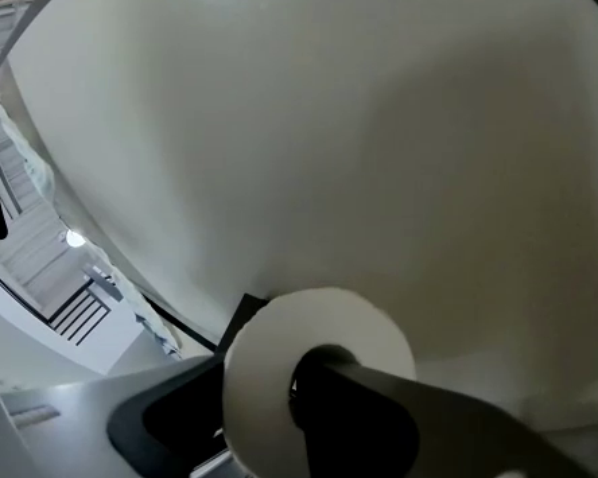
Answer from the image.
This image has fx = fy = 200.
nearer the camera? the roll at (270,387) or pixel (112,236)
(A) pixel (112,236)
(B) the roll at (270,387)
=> B
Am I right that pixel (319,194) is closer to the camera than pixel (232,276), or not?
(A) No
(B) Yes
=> B
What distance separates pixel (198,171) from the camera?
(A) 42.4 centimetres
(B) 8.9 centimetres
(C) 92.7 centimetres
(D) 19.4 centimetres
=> B
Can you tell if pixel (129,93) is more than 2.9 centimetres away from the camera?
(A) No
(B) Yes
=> B
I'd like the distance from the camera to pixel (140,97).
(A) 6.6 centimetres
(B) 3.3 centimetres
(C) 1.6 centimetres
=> A
